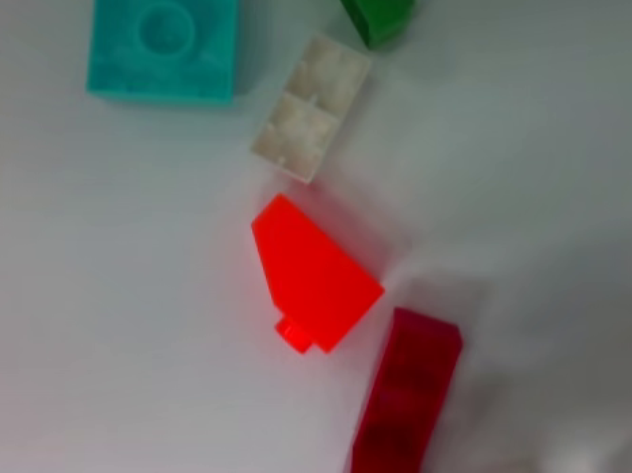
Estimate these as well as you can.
Q1. I'd like to know the width of the bright red block located at (x=315, y=277).
A1. It measures about 0.7 inches.

Q2. What is the length of the bright red block located at (x=315, y=277) at its widest or tallest, whichever is longer?
A2. 1.1 inches or so.

Q3. Depth of the white block located at (x=313, y=107) from the viewer?
A3. 7.3 inches or so.

Q4. What's the z-distance of the teal block located at (x=164, y=26) from the camera?
A4. The teal block located at (x=164, y=26) sits about 7.3 inches away.

